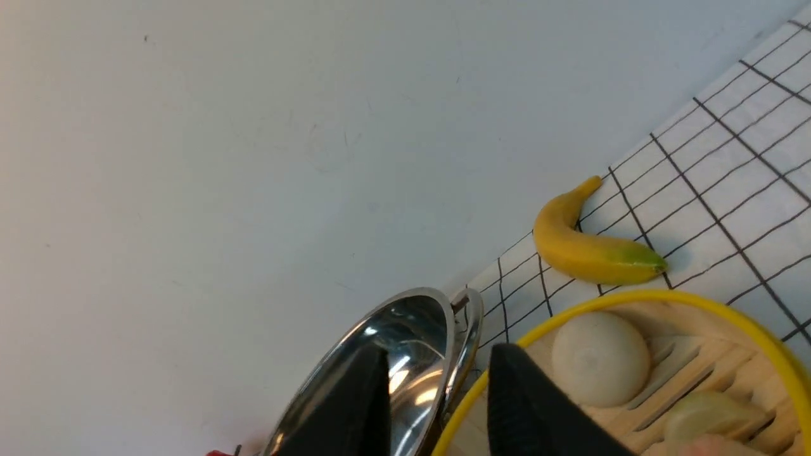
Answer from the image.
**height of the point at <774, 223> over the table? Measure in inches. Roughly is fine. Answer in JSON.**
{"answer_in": 0}

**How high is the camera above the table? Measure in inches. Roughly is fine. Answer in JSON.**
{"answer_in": 10}

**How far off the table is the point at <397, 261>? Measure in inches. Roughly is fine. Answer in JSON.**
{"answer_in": 3}

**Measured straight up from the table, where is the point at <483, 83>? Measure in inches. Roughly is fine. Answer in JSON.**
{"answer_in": 6}

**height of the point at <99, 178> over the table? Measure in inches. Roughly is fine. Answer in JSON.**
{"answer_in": 14}

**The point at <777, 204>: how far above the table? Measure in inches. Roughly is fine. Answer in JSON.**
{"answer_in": 0}

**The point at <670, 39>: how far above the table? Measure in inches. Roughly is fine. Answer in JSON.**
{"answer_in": 2}

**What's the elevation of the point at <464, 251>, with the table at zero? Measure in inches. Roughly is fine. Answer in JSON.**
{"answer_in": 1}

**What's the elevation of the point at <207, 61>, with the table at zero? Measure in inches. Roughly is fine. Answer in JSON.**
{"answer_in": 13}

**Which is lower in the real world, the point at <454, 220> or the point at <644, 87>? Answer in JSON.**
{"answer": "point at <644, 87>"}

